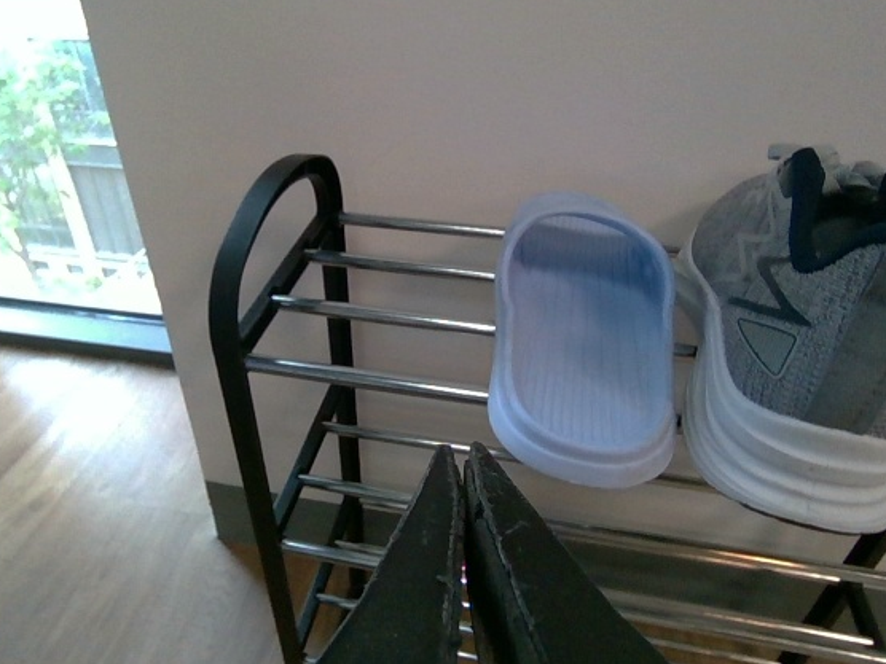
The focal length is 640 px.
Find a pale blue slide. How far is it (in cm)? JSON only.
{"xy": [580, 408], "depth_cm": 27.8}
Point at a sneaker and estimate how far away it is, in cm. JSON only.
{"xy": [797, 281], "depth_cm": 23.7}
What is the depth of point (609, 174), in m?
0.46
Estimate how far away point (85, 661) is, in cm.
72.0
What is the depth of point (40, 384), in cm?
114.5
